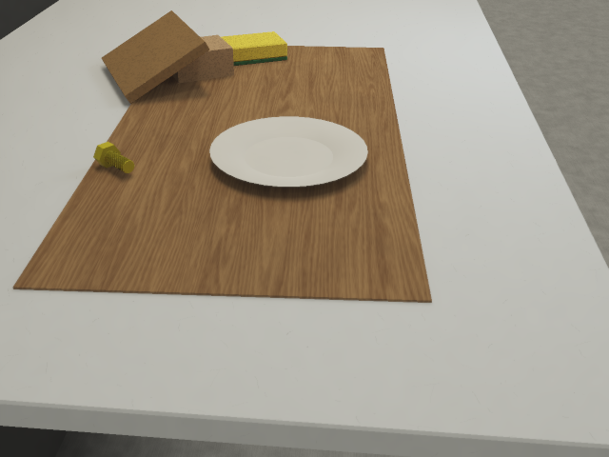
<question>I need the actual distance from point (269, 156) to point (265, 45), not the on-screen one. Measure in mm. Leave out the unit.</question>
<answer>343</answer>
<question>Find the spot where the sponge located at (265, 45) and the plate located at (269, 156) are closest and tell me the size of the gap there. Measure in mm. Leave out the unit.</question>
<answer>241</answer>
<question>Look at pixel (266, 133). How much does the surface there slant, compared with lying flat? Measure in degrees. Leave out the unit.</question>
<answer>21</answer>
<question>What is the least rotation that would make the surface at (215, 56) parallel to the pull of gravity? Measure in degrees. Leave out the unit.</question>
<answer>0</answer>
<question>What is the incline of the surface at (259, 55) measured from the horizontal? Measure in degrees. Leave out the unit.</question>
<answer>89</answer>
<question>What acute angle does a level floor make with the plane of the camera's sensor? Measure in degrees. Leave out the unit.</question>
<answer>57</answer>
